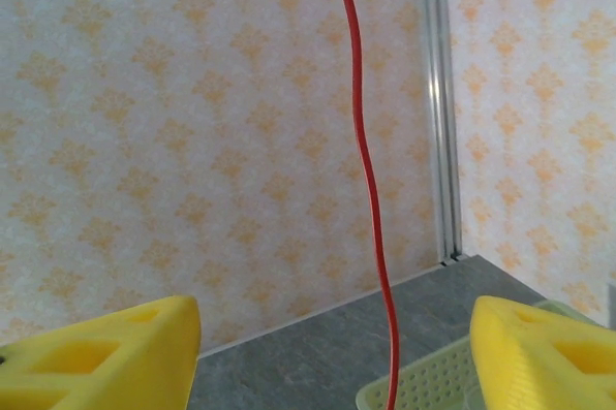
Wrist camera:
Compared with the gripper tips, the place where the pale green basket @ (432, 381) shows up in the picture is lower.
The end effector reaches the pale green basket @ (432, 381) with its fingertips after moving 113 mm to the right, 358 mm down and 239 mm forward.
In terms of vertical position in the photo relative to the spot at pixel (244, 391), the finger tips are further up.
